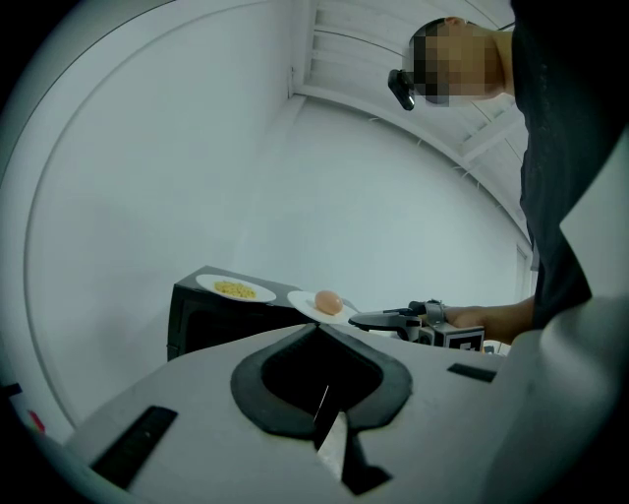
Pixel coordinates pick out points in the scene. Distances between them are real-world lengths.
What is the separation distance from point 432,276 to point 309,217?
1148 mm

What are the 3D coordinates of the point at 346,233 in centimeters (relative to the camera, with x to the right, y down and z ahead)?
(20.9, -11.8, 102.4)

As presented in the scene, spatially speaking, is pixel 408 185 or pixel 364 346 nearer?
pixel 364 346

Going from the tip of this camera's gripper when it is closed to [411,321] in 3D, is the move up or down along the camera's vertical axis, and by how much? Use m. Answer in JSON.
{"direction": "down", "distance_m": 0.052}

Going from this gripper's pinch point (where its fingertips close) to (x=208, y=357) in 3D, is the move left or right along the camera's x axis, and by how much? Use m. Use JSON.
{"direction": "left", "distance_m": 0.061}

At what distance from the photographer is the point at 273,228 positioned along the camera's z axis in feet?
3.18

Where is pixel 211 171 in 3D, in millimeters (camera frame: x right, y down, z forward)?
(-541, -407, 619)

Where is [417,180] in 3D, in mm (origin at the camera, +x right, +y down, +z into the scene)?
(939, -655, 1157)

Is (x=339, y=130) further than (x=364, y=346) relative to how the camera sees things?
Yes

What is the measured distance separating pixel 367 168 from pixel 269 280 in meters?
1.14

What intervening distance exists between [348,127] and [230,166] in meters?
1.10

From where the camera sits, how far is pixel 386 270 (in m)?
1.03

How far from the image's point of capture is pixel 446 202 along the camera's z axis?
3.877 ft

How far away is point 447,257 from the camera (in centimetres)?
111.7

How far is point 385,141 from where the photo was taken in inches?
45.78

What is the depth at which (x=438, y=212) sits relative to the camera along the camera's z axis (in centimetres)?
115.2

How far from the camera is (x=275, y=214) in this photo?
0.98m

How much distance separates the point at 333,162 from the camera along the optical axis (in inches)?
42.21

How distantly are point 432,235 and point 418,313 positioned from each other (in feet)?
4.19

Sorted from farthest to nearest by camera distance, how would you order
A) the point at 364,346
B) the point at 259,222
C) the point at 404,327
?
the point at 259,222
the point at 404,327
the point at 364,346

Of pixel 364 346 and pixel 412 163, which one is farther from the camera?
pixel 412 163

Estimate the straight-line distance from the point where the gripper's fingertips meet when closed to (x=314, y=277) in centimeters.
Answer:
87.0

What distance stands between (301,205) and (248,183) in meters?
0.44

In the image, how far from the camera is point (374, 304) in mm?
995

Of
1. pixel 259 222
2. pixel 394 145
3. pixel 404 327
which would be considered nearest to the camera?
pixel 404 327

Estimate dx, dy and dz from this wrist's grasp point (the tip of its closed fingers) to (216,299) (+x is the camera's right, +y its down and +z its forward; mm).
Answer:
(-170, 26, 97)

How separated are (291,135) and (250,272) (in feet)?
3.75
